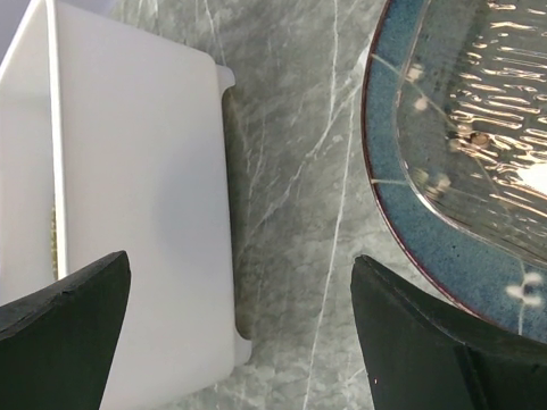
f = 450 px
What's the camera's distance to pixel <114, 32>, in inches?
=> About 13.0 inches.
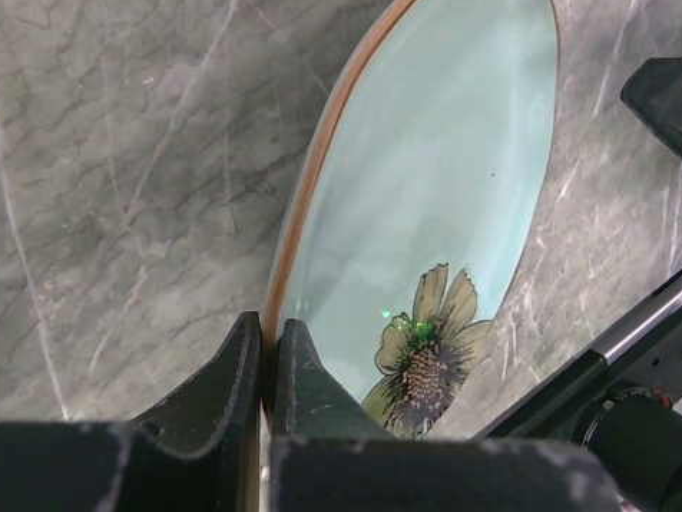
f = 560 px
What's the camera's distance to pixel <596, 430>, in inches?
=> About 14.0 inches.
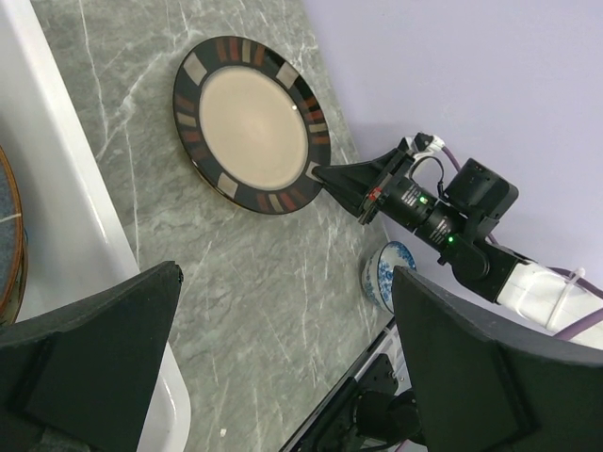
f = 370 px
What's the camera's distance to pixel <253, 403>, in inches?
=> About 16.9 inches.
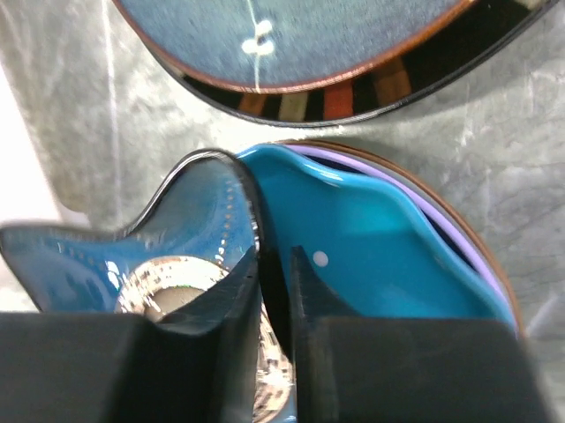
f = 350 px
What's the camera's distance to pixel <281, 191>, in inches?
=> About 5.5 inches.
